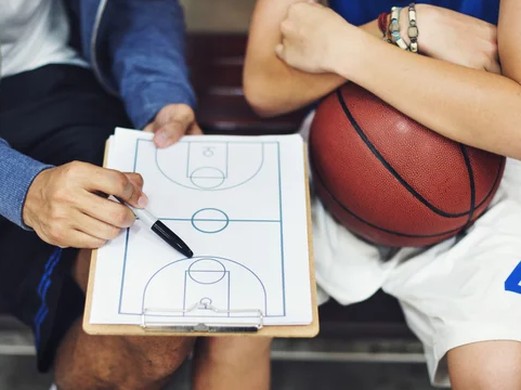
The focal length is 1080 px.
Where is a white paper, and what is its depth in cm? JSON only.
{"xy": [218, 231], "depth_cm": 118.6}
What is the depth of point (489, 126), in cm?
115.0
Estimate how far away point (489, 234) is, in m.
1.249
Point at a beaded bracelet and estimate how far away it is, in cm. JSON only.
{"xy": [413, 28], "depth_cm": 121.7}
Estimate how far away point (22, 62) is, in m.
1.425
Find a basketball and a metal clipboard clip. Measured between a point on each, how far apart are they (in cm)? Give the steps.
Basketball: at (395, 172), depth ≈ 119.1 cm
Metal clipboard clip: at (202, 313), depth ≈ 109.9 cm
Gap in the image plane ≈ 25.7 cm
Depth gap = 119.1 − 109.9 = 9.2 cm
Straight-line distance = √(gap in the image plane² + depth gap²) = √(25.7² + 9.2²) = 27.3 cm
